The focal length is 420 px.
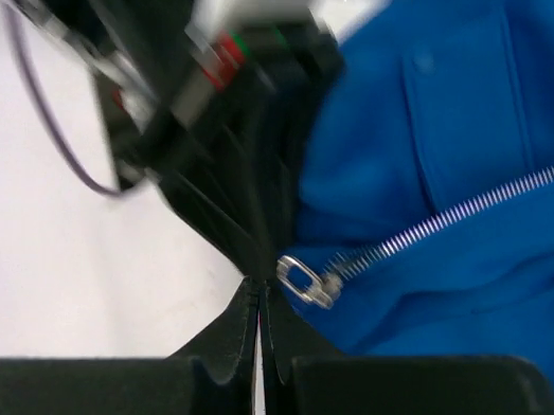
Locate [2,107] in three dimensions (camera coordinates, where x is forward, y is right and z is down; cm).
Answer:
(47.6, -32.0, -11.7)

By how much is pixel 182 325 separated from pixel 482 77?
291mm

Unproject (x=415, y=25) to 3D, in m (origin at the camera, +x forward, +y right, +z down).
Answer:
(0.311, 0.101, -0.133)

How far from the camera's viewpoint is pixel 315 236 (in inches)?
10.60

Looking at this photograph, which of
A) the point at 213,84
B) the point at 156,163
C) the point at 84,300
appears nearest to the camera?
the point at 213,84

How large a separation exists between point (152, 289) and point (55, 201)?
15.2 cm

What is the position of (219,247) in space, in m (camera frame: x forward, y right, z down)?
(0.222, -0.031, 0.021)

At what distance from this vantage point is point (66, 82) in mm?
450

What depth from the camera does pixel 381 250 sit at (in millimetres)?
229

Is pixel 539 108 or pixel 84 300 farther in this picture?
pixel 84 300

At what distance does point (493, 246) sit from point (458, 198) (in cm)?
5.2

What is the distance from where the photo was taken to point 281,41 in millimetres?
162

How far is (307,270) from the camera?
224 mm

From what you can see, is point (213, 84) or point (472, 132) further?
point (472, 132)

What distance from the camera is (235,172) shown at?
0.622ft

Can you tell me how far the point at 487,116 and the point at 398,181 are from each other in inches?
2.81

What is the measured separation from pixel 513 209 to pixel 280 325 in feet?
0.618

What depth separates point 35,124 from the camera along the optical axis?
0.451 m

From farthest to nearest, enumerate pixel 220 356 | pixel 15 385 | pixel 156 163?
pixel 156 163, pixel 220 356, pixel 15 385

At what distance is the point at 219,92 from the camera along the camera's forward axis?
0.532 feet

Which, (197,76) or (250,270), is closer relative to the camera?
(197,76)

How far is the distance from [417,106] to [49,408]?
302 millimetres

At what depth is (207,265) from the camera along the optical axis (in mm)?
346
